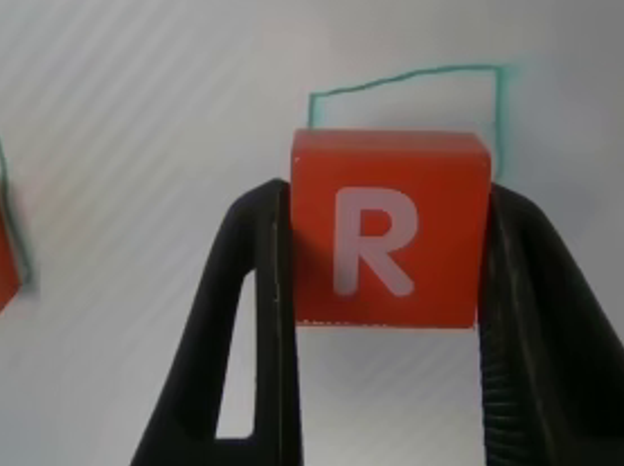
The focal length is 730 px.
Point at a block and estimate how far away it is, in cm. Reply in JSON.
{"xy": [386, 185], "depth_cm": 10.9}
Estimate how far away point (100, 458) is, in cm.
19.1
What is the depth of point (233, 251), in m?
0.107
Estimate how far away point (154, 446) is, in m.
0.078
